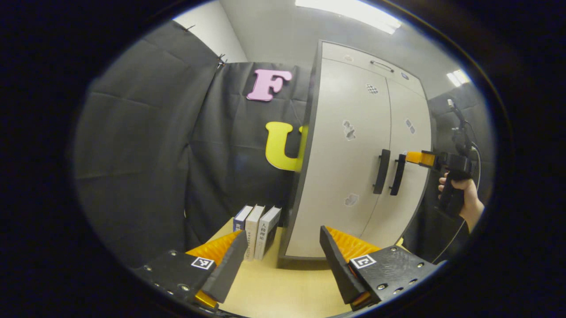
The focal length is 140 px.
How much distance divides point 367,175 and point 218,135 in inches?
34.23

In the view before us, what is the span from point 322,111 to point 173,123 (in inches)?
31.64

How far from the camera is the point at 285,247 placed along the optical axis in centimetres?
43.0

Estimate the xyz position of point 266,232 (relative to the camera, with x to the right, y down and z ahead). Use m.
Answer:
(-0.061, 0.317, 0.491)

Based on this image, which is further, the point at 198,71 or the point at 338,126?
the point at 198,71

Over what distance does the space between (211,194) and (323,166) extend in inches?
31.85

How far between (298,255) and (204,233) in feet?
2.761

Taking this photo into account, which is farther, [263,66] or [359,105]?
[263,66]

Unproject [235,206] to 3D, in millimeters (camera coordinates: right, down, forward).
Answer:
(-329, 359, 905)

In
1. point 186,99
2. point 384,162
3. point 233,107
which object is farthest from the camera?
point 233,107

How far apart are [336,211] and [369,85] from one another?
505mm

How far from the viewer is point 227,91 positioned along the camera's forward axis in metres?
0.872

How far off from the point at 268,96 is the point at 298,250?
3.373 feet

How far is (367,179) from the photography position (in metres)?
0.387

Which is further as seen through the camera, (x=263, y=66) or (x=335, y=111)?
(x=263, y=66)

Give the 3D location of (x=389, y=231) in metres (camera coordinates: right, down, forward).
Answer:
(0.455, 0.337, 0.396)

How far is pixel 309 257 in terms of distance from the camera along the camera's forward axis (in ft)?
1.418

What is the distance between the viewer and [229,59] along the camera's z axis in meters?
0.951

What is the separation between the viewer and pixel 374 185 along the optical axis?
0.382 meters

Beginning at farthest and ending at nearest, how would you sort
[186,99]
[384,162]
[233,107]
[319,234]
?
1. [233,107]
2. [186,99]
3. [319,234]
4. [384,162]

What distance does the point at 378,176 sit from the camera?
0.349 meters

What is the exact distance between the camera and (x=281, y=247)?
0.447 meters

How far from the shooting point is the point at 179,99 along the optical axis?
2.021 ft
